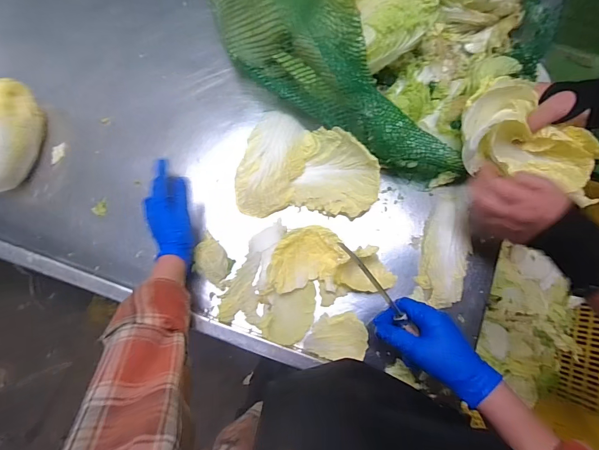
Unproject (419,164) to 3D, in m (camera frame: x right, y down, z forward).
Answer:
(0.190, -0.095, 0.561)

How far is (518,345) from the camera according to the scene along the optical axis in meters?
0.855

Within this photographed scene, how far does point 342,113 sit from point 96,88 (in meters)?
0.438

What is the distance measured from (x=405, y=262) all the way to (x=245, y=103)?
38.7 centimetres

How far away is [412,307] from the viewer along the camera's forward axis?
41.6cm

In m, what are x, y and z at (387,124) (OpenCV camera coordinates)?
(0.130, -0.149, 0.524)

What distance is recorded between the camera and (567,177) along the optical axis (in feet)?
1.784

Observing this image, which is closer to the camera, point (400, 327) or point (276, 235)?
point (400, 327)

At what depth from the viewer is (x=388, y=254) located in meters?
0.585

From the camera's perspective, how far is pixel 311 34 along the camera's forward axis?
483mm

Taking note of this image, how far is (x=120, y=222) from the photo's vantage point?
60.0 centimetres

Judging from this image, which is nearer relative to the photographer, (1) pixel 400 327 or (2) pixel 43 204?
(1) pixel 400 327

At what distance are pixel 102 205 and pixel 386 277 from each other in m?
0.482

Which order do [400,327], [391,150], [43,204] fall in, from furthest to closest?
[43,204]
[391,150]
[400,327]

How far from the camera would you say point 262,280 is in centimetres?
56.1

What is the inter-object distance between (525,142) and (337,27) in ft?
1.110

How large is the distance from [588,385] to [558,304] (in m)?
0.186

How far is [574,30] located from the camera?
1.175 metres

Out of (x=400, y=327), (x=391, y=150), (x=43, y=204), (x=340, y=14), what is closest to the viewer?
(x=400, y=327)

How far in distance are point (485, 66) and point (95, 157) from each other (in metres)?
0.671

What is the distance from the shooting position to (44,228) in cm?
59.1

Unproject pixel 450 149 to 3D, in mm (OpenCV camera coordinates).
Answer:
(234, -117, 548)
